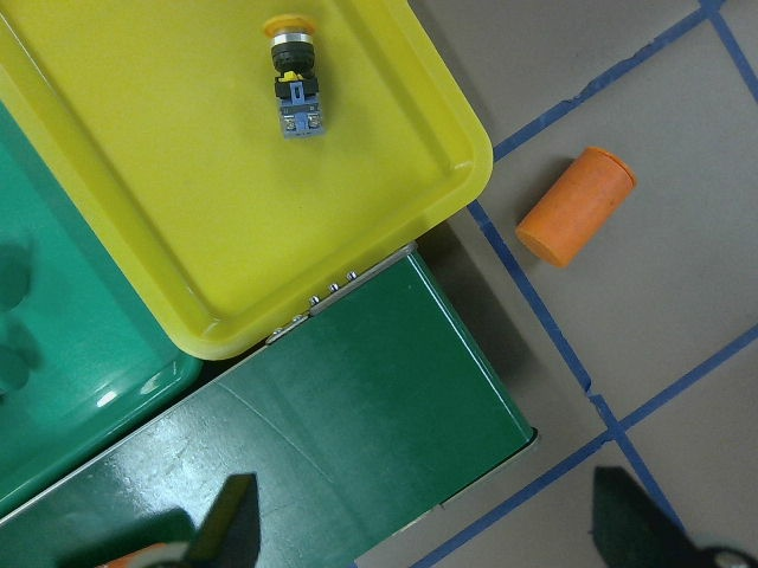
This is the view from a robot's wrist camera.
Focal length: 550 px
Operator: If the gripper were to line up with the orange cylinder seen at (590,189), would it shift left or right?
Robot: Right
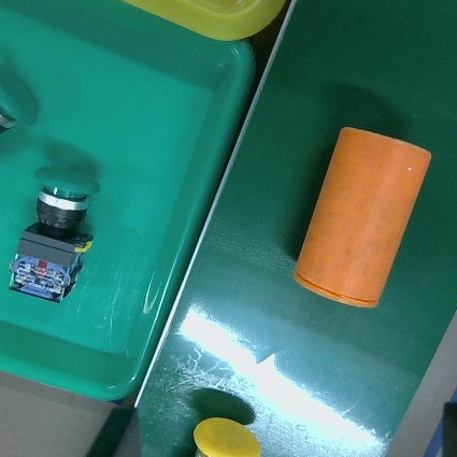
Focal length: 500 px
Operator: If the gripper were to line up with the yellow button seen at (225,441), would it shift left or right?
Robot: Left
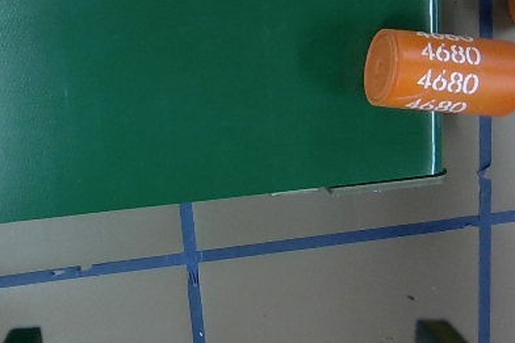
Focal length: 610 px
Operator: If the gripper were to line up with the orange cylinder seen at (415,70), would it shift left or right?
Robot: Right
